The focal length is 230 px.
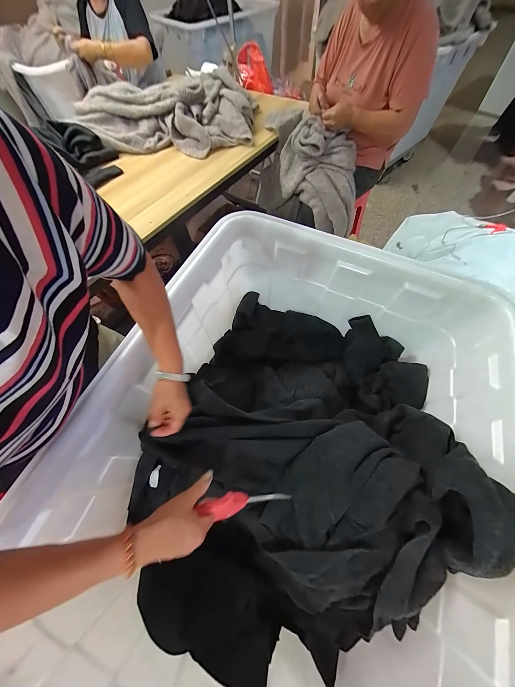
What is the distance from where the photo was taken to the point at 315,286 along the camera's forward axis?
708 millimetres

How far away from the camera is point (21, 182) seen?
168mm

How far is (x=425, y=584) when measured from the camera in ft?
1.291

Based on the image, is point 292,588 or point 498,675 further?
point 292,588

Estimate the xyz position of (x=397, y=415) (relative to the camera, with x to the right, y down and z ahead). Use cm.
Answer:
(36.8, 19.0, 60.8)

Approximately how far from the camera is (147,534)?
1.003ft

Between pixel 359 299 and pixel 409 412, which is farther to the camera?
pixel 359 299

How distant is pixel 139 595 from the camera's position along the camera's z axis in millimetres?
490

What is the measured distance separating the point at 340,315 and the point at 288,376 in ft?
0.871

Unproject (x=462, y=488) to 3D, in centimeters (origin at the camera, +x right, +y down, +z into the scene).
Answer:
(32.3, 22.9, 36.3)

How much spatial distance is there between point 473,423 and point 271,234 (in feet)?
2.099

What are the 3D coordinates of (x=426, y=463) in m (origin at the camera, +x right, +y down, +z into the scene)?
(0.348, 0.247, 0.475)

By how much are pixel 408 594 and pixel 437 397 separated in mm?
421

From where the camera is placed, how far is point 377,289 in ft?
2.066

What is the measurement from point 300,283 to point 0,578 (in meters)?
0.762

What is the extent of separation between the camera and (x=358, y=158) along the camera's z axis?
943 millimetres

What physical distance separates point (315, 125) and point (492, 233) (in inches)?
62.88

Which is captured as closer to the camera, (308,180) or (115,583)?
(115,583)

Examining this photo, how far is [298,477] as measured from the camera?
501mm

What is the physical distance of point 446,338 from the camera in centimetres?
62.4

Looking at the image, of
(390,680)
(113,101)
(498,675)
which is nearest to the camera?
(498,675)

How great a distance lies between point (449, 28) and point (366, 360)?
205.0cm

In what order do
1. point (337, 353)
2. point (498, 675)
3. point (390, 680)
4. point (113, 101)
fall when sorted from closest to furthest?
point (498, 675) < point (390, 680) < point (337, 353) < point (113, 101)
